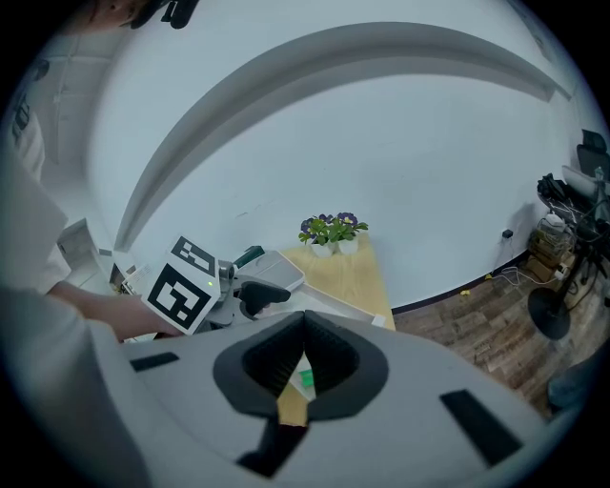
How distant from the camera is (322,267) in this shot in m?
0.49

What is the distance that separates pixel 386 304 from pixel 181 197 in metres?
1.12

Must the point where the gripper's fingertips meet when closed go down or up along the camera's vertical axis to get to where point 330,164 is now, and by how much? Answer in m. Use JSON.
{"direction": "up", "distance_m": 0.366}

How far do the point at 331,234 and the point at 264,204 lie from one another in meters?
0.38

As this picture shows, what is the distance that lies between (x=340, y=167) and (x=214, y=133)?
0.61m

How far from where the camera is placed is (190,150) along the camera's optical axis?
22.25 inches

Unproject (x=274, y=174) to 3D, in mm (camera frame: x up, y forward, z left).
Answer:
(293, 585, 134)

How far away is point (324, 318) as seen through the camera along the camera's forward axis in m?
0.09

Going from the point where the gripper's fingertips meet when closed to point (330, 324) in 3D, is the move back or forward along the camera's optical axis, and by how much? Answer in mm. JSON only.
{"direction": "back", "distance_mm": 27}

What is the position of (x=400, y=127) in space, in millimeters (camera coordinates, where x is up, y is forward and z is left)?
(452, 413, -372)

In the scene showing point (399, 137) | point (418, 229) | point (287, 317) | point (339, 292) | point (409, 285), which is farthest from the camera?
point (409, 285)

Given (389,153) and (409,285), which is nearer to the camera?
(389,153)

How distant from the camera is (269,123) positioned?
0.48 meters

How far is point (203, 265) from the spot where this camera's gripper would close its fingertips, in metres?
0.11

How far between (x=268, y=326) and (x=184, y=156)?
3.205 feet

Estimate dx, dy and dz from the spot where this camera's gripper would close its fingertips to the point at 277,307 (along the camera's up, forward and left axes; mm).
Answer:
(-122, 256, 68)

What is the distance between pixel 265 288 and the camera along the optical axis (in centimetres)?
23.2

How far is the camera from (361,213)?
0.60 m

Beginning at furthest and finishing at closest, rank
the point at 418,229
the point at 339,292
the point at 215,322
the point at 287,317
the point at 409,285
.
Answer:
1. the point at 409,285
2. the point at 418,229
3. the point at 339,292
4. the point at 215,322
5. the point at 287,317

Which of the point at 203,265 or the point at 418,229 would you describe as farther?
the point at 418,229

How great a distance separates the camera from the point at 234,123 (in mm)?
490

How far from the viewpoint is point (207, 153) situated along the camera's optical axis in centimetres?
57.0

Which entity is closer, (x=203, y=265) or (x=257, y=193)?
(x=203, y=265)

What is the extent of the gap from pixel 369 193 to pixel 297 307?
51.5 centimetres

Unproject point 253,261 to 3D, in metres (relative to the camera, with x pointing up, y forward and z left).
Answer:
(-0.073, 0.521, 0.198)

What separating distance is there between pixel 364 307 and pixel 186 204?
1046 millimetres

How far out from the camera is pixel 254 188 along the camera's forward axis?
0.63 metres
